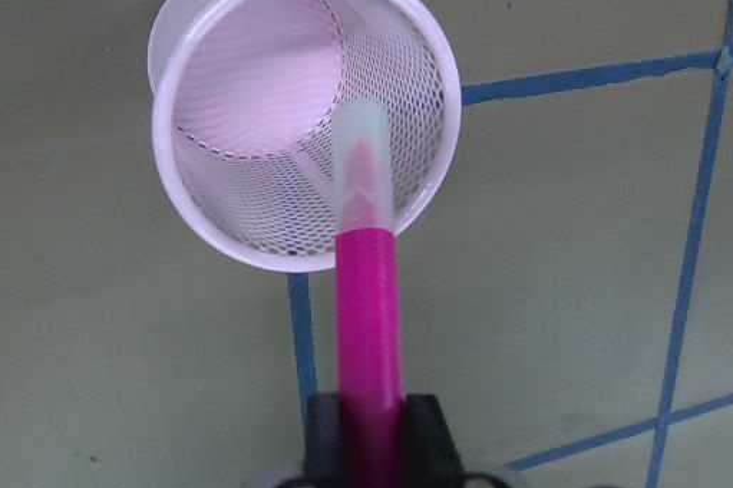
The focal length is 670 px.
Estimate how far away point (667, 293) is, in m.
0.403
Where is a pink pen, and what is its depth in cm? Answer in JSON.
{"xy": [366, 244], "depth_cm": 16.1}
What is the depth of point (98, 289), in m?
0.292
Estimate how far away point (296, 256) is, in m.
0.206
